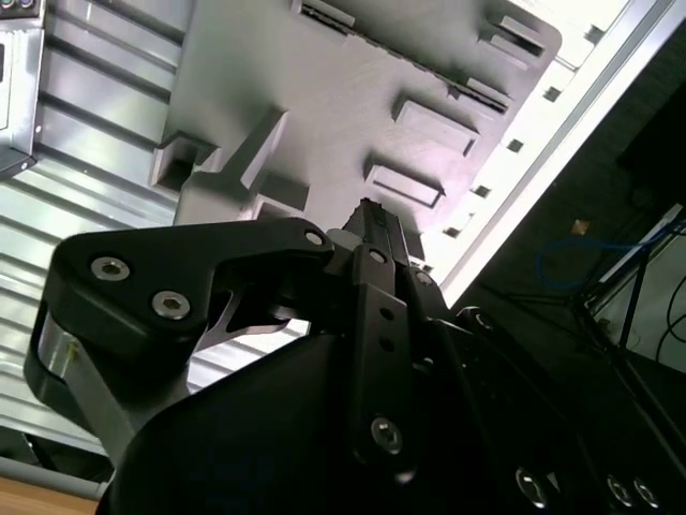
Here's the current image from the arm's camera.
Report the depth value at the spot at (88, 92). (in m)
about 0.290 meters

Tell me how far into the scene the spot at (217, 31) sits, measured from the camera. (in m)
about 0.263 meters

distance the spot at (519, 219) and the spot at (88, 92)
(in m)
about 0.327 meters

